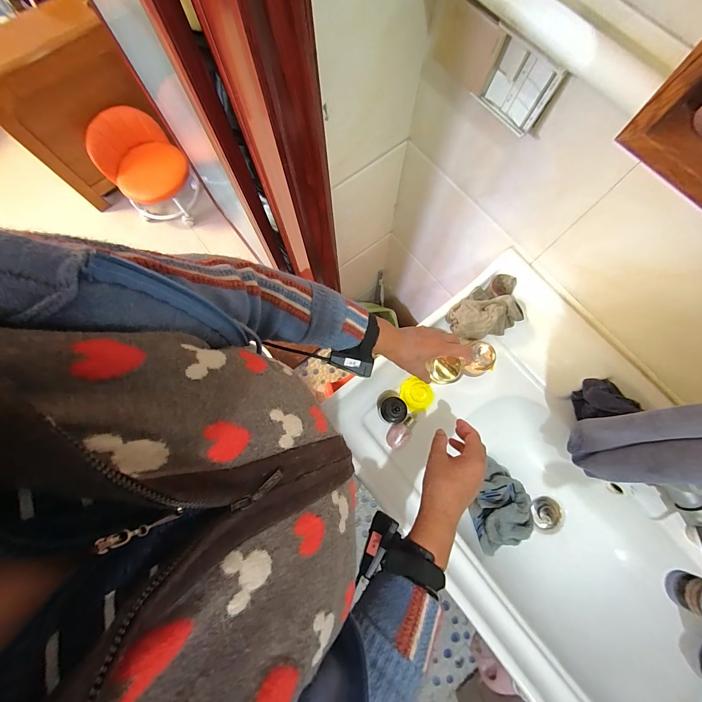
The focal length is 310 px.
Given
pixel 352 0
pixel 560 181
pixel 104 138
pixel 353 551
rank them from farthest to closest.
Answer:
1. pixel 104 138
2. pixel 560 181
3. pixel 352 0
4. pixel 353 551

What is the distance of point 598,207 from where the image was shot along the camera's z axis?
420 mm

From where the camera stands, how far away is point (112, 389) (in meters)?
0.157

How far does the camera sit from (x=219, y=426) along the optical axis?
0.613 ft

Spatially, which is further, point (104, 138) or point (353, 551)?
point (104, 138)

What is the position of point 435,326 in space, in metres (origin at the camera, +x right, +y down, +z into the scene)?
(0.161, -0.047, 0.601)

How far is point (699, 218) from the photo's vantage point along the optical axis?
351mm

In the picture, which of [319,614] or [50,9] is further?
[50,9]

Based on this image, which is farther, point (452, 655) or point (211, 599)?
point (452, 655)

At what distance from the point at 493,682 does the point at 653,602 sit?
732 millimetres

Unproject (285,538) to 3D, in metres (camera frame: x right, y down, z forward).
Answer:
(-0.040, 0.113, 0.191)

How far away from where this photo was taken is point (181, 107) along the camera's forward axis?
1.168 meters

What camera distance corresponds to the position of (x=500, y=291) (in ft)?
1.967

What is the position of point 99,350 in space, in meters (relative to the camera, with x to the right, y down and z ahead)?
(-0.125, 0.000, 0.156)

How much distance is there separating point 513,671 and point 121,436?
65.6 centimetres

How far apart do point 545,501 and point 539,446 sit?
137 millimetres

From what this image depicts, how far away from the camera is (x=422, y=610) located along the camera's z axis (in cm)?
31.4

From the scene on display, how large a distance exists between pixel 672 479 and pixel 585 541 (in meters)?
0.407

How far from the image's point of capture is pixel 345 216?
708mm

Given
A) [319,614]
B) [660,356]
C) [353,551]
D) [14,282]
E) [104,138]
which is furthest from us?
[104,138]

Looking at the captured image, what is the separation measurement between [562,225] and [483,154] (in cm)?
17.1

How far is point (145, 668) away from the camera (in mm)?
114

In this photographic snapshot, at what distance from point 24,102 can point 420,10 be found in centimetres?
152.7
